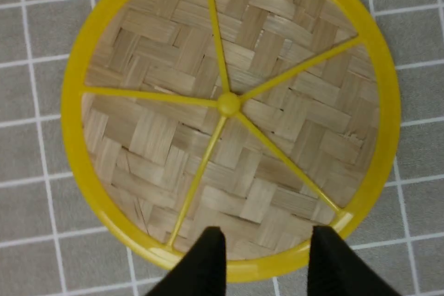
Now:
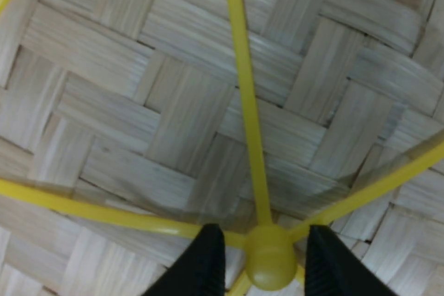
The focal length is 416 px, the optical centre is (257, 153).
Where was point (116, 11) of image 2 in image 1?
[162, 10]
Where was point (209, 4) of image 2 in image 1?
[200, 4]
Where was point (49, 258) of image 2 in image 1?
[126, 125]
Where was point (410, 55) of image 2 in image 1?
[292, 20]
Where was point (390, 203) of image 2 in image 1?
[289, 88]
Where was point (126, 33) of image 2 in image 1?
[166, 17]
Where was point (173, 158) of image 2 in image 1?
[185, 68]
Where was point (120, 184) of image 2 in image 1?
[161, 82]
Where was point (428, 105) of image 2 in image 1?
[303, 42]
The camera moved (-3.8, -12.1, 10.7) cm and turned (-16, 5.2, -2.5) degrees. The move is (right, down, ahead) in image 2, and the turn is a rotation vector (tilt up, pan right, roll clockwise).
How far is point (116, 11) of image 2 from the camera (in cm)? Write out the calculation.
Match in image 1: (162, 10)
Lens distortion: small
Corrected for the turn = (162, 10) rotated by (16, -5.2, 2.5) degrees = (113, -151)
Shift in y = -151 − 11 = -162 px
Pixels from centre = -151 − 153 = -304 px
Depth = (focal length × move down − pixels from centre × move ahead) / shift = (416 × (-12.1) − (-304) × 10.7) / (-162) = (-5033.6 − (-3252.8)) / (-162) = -1780.8 / (-162) = 11.0 cm
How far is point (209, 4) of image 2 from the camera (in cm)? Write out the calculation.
Match in image 1: (200, 4)
Lens distortion: small
Corrected for the turn = (200, 4) rotated by (16, -5.2, 2.5) degrees = (159, -154)
Shift in y = -154 − 4 = -158 px
Pixels from centre = -154 − 153 = -307 px
Depth = (focal length × move down − pixels from centre × move ahead) / shift = (416 × (-12.1) − (-307) × 10.7) / (-158) = (-5033.6 − (-3284.9)) / (-158) = -1748.7 / (-158) = 11.1 cm
